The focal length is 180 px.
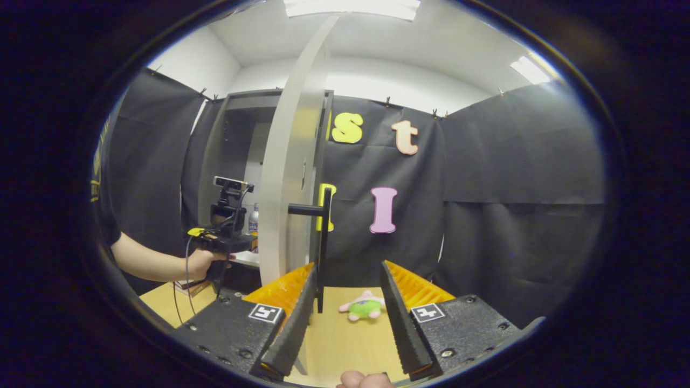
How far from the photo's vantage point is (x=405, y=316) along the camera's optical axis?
6.3 centimetres

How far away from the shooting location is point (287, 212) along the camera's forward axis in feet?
0.404

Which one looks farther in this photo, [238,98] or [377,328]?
[377,328]

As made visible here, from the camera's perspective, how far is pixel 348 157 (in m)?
0.935

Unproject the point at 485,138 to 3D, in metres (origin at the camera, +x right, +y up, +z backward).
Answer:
(0.758, 0.370, -0.669)

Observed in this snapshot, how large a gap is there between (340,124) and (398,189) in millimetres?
537

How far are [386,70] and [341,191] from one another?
1.160 m

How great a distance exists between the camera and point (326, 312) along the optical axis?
1.950 ft

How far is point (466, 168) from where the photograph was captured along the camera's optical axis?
807 mm

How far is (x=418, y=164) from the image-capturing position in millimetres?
941

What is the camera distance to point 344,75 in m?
0.983

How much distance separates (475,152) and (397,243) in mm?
755

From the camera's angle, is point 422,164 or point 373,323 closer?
point 373,323

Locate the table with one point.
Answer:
[345, 339]

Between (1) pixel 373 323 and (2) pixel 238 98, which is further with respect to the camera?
(1) pixel 373 323

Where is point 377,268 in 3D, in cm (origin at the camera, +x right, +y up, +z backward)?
(18.5, -47.4, -94.8)

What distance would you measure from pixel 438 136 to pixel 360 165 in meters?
0.579

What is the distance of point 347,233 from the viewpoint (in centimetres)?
94.3
